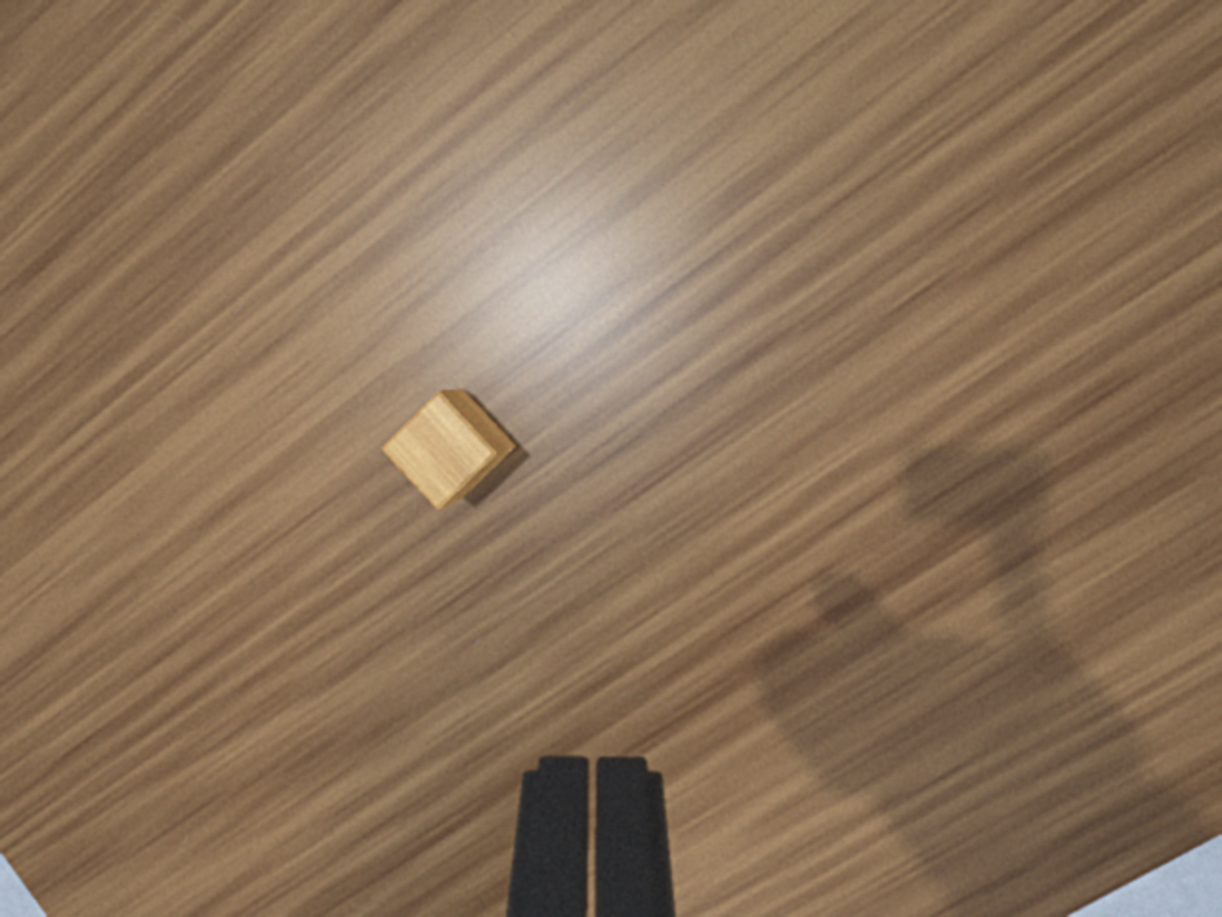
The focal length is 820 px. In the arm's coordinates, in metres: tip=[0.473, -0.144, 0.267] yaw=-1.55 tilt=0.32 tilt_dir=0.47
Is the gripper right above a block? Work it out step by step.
Block: pixel (447, 447)
Going straight down, the gripper lands at: (681, 494)
Offset right in the image ~ -0.083 m
Offset up in the image ~ 0.019 m
Image right, in the arm's axes = (cos(yaw), sin(yaw)) = (cos(-1.55), sin(-1.55)) = (0.021, -1.000)
Image up, in the arm's axes = (-sin(yaw), cos(yaw)) = (1.000, 0.021)
Move = offset right * image right + offset up * image up = -0.083 * (0.021, -1.000) + 0.019 * (1.000, 0.021) = (0.017, 0.083) m
New position = tip + move = (0.473, -0.144) + (0.017, 0.083) = (0.490, -0.061) m
Length of the move = sqrt(0.017**2 + 0.083**2) = 0.085 m
Lined up (within 0.02 m)? 0.085 >= 0.02, so no
